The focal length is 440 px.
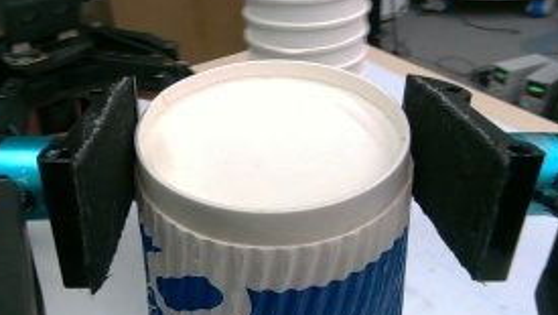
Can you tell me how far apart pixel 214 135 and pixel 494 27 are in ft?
9.264

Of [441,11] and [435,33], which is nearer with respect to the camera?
[435,33]

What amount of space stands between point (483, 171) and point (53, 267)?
14.17 inches

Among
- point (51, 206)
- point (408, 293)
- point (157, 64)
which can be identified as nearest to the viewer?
point (51, 206)

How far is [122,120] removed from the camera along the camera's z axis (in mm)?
94

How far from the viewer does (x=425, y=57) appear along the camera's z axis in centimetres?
225.8

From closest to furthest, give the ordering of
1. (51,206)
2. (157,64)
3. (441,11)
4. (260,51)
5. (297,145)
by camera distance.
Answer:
(51,206)
(297,145)
(157,64)
(260,51)
(441,11)

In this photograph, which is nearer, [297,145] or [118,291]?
[297,145]

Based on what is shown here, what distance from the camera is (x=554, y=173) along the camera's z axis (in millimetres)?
84

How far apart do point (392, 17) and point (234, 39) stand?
1048 millimetres

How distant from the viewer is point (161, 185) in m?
0.082

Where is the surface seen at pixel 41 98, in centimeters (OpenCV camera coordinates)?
(-13.2, -3.3, 23.1)

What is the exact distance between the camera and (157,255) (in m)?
0.089

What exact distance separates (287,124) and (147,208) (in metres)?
0.036

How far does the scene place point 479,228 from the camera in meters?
0.085

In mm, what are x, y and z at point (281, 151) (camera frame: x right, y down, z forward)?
(0, -1, 94)

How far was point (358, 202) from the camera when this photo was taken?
80mm

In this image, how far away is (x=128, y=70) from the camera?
0.247 meters

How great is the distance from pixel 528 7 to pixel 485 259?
3078mm

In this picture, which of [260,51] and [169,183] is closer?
[169,183]

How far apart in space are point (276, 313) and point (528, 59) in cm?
200.7

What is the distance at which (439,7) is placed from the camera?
111.08 inches

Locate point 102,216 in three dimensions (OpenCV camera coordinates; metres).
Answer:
(-0.033, 0.011, 0.081)
